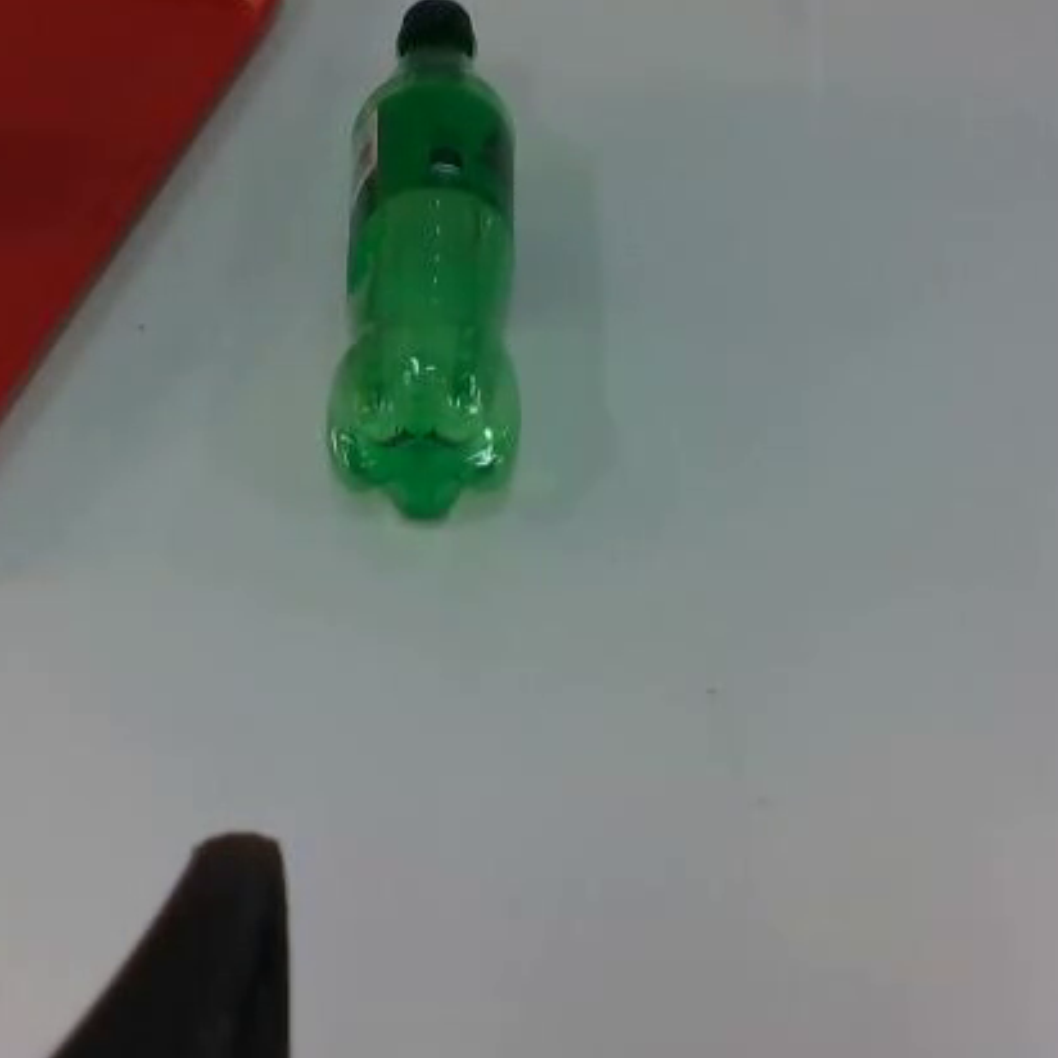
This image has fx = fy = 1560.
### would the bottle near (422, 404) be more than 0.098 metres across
No.

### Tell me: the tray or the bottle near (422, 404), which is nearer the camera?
The bottle.

